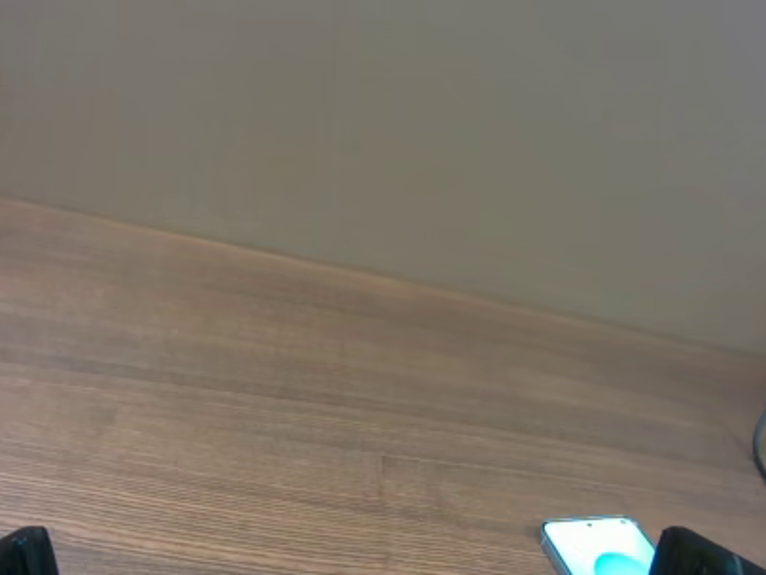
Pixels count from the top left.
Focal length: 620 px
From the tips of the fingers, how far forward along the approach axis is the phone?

~19.3 centimeters

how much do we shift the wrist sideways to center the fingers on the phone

13.6 centimeters right

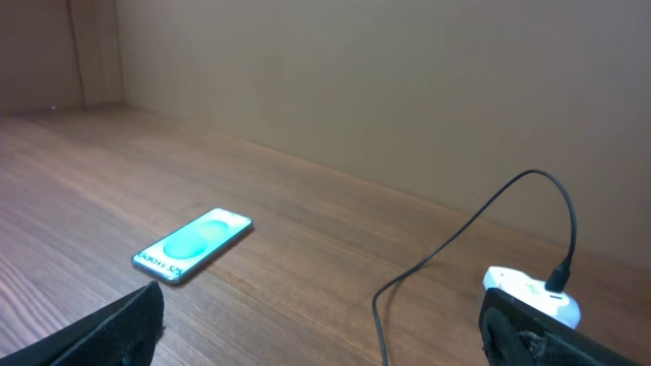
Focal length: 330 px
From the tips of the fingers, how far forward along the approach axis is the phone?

~23.4 centimeters

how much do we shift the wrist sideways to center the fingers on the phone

16.7 centimeters left

